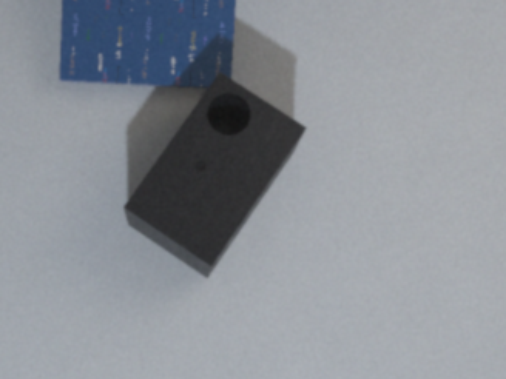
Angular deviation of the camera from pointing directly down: 14°
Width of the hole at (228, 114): 0.032 m
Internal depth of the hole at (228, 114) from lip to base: 0.053 m
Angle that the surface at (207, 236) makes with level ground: 0°
